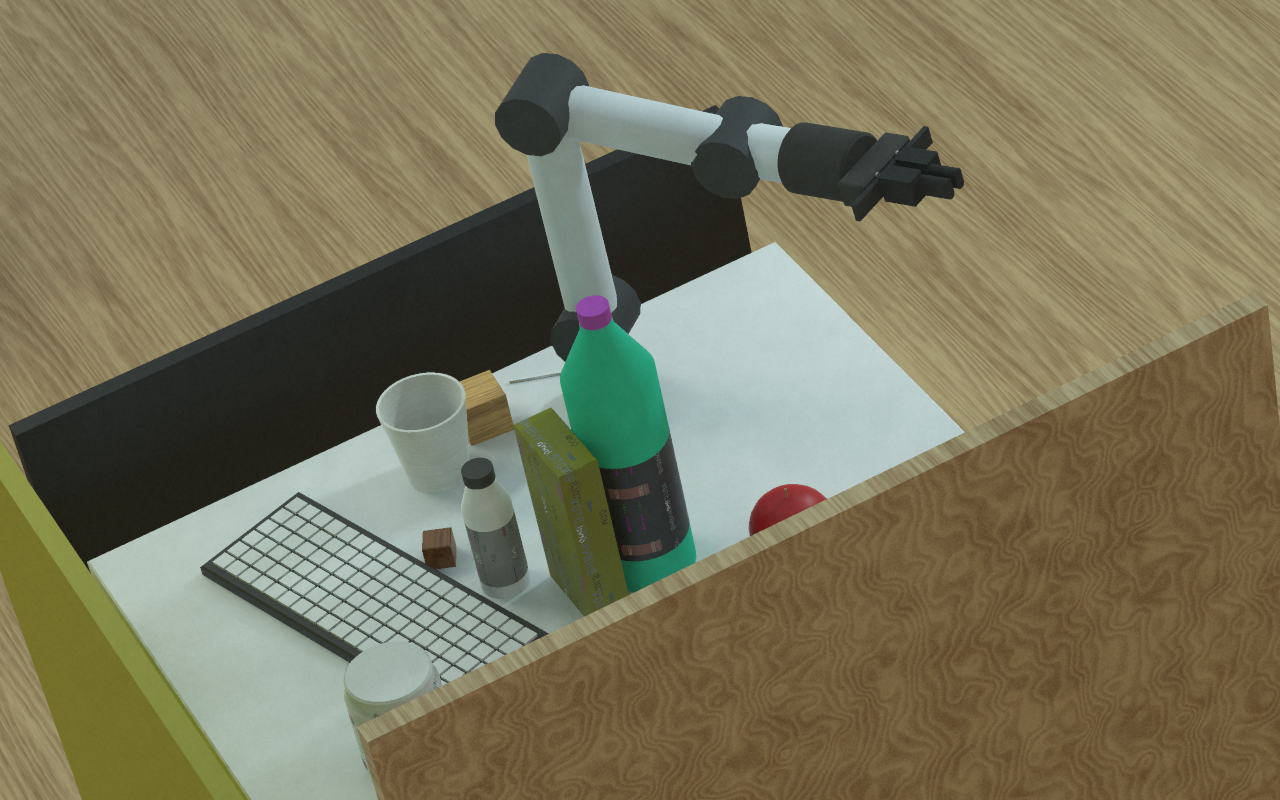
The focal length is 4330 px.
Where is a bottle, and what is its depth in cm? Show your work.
Position in the image: (493, 532)
Opposite edges: (467, 534), (516, 521)
Apparent span = sqrt((516 - 467)^2 + (534 - 521)^2) = 51 px
Real span ≈ 4.7 cm
Depth = focal length * real span / apparent span = 4330 * 4.7 / 51 = 399.0 cm
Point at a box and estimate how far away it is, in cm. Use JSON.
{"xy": [571, 512], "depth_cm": 392.1}
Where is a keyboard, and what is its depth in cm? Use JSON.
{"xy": [362, 591], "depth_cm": 408.7}
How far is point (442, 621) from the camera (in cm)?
403.2
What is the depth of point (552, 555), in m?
4.038
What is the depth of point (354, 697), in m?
3.838
